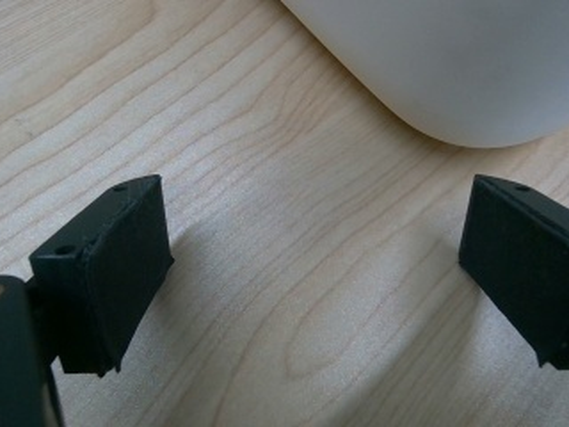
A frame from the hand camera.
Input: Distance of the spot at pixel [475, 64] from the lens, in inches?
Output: about 3.4 inches
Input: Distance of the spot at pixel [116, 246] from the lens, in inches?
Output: about 3.0 inches
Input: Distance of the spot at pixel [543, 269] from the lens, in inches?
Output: about 3.0 inches
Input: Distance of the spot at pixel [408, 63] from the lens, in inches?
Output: about 3.8 inches
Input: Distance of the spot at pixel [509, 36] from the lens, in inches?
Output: about 3.0 inches
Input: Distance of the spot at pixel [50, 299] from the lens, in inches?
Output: about 2.7 inches
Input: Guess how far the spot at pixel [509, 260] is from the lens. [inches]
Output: about 3.4 inches
